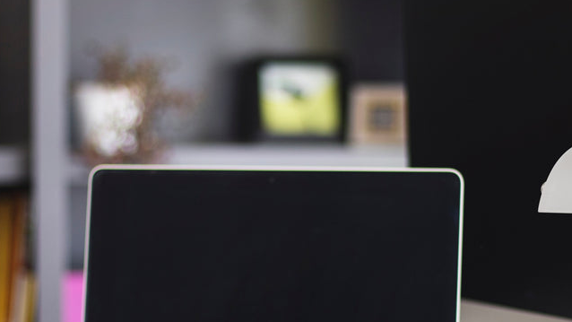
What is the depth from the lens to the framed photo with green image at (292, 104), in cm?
260.9
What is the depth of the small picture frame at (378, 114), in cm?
261.1
